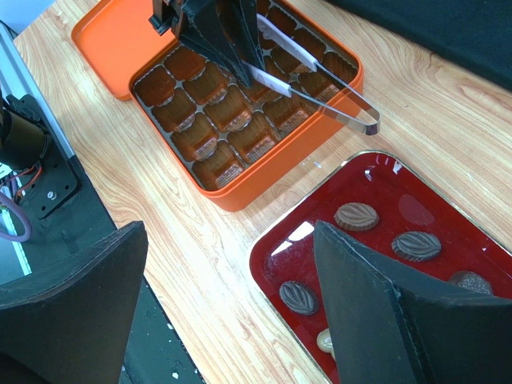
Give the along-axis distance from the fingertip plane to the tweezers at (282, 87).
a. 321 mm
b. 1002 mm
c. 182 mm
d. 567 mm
c.

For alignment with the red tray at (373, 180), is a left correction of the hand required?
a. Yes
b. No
b.

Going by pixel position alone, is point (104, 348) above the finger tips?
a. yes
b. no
b.

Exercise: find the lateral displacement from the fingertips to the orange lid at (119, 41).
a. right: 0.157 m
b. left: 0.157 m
b.

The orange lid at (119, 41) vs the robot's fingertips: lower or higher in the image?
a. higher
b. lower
a.

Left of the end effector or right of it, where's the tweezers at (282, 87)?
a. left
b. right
b.

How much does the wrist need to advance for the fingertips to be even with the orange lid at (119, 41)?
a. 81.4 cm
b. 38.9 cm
b.

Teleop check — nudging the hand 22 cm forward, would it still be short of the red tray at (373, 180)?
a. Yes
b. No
b.

